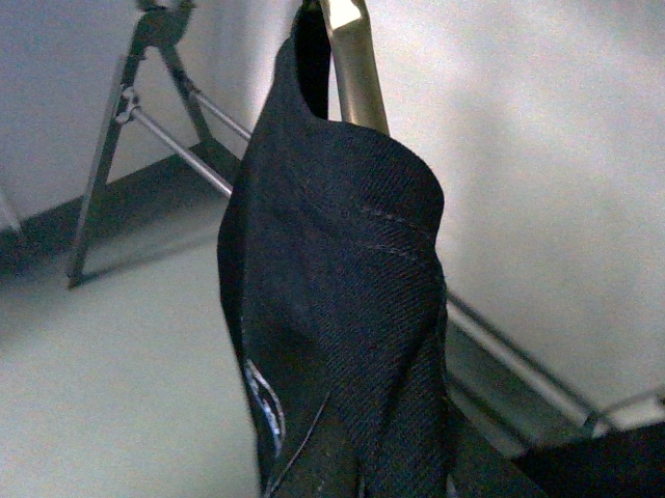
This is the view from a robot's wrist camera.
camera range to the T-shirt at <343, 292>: 7 cm
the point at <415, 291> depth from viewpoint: 7 cm
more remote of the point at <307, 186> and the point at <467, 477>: the point at <307, 186>
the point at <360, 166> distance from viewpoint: 7 cm
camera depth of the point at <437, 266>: 7 cm
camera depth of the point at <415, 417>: 6 cm
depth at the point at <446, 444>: 6 cm
